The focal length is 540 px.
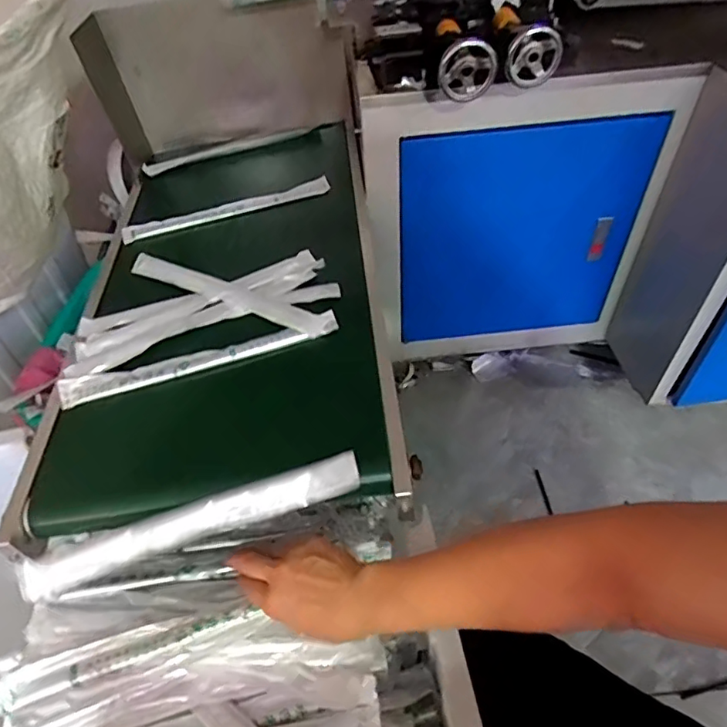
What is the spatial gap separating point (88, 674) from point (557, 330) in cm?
86.9

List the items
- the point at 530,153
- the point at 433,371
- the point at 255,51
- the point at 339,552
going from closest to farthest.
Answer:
the point at 339,552, the point at 530,153, the point at 255,51, the point at 433,371

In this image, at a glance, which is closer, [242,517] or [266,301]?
[242,517]

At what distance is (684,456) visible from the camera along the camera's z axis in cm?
103.2

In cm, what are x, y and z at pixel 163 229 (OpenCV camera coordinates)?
(-27.1, -18.1, 73.6)

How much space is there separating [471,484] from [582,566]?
2.138ft

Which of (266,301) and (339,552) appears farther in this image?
(266,301)

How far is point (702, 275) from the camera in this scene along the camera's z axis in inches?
32.78

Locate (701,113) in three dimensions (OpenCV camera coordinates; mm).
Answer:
(430, -318, 692)

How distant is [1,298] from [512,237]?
732 millimetres

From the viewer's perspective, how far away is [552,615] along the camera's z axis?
0.34 meters

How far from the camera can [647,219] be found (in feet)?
2.81

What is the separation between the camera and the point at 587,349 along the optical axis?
113.2 centimetres

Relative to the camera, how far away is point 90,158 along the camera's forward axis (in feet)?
3.51

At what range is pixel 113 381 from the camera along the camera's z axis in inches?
21.50

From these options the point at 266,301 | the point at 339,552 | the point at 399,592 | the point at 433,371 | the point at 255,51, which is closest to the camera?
the point at 399,592

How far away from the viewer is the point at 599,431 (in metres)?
1.01

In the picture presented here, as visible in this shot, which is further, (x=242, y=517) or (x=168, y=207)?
(x=168, y=207)

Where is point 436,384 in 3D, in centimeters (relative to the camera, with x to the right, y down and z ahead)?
(14.8, 4.3, 109.9)

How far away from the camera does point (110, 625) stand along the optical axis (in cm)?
46.3

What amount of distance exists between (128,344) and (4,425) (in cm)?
34.9

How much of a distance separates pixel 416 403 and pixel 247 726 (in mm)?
708

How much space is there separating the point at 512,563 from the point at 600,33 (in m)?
0.75
